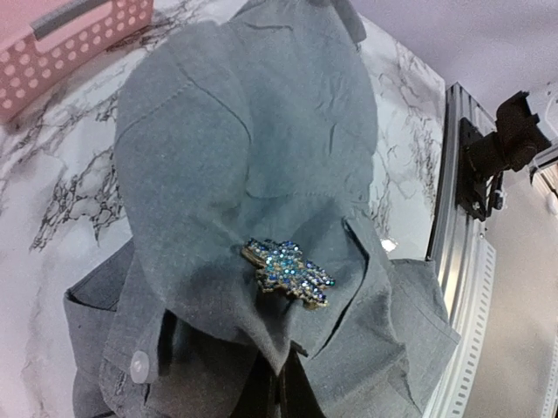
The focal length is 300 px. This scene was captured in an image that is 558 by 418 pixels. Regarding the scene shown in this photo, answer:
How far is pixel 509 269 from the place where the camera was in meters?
0.38

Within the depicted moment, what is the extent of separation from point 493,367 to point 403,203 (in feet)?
0.94

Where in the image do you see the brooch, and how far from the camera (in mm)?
(288, 273), 110 mm

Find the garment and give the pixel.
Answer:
(245, 157)

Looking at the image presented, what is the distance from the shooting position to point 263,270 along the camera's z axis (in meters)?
0.11

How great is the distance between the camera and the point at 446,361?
10.38 inches

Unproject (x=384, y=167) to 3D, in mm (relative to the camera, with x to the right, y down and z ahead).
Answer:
(119, -41, 313)

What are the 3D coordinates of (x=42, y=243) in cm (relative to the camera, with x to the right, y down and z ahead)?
(-17.4, 2.9, 17.3)

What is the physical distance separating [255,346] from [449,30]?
0.57 m

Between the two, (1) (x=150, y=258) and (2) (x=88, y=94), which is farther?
(2) (x=88, y=94)

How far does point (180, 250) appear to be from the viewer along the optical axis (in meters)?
0.11

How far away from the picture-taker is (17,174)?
17.8 centimetres

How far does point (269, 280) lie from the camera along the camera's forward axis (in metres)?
0.10

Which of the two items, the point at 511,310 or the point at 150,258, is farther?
the point at 511,310

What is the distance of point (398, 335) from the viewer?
0.793 ft

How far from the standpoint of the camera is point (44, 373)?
0.468 ft

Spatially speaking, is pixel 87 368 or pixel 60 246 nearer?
pixel 87 368

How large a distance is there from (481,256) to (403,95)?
10.19 inches

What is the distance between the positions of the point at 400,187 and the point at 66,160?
330 millimetres
